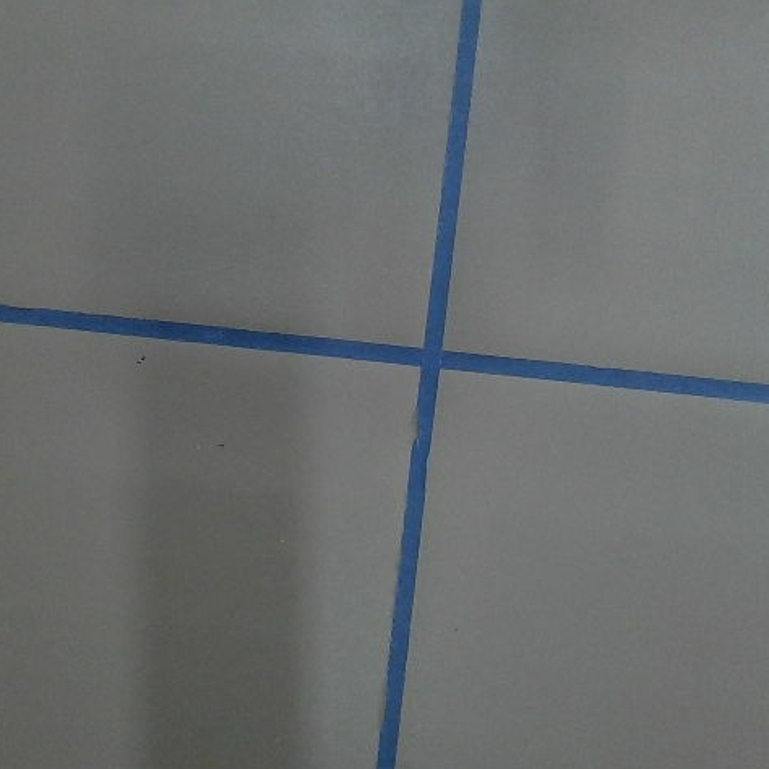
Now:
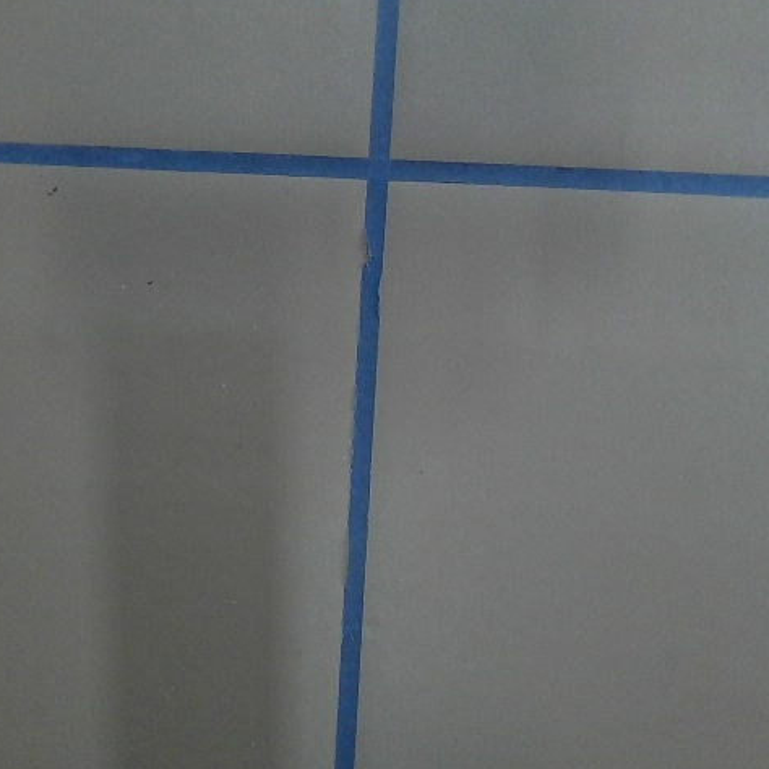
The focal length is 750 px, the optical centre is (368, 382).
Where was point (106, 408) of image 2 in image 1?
[173, 555]
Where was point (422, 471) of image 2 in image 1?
[457, 629]
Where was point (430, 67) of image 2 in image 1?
[481, 273]
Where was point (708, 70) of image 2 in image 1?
[723, 291]
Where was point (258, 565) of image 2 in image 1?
[302, 707]
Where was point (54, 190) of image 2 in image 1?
[141, 358]
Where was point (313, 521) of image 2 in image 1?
[355, 669]
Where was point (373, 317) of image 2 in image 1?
[420, 487]
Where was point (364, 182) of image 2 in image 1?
[418, 368]
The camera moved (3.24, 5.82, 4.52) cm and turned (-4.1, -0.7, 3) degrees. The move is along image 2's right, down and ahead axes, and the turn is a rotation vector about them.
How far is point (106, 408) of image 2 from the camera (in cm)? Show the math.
In image 1: (173, 555)
Lens distortion: small
Corrected for the turn = (173, 555) rotated by (4.1, 0.7, -3) degrees = (193, 508)
Parallax in y = 508 - 408 = 100 px
Pixels from centre = 508 - 382 = 126 px
Depth = (focal length * move down - pixels from centre * move ahead) / parallax = (750 * 5.82 - 126 * 4.52) / 100 = (4365 - 569.52) / 100 = 3795.48 / 100 = 38.0 cm
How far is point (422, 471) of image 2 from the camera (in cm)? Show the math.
In image 1: (457, 629)
Lens distortion: small
Corrected for the turn = (457, 629) rotated by (4.1, 0.7, -3) degrees = (476, 566)
Parallax in y = 566 - 471 = 95 px
Pixels from centre = 566 - 382 = 184 px
Depth = (focal length * move down - pixels from centre * move ahead) / parallax = (750 * 5.82 - 184 * 4.52) / 95 = (4365 - 831.68) / 95 = 3533.32 / 95 = 37.2 cm
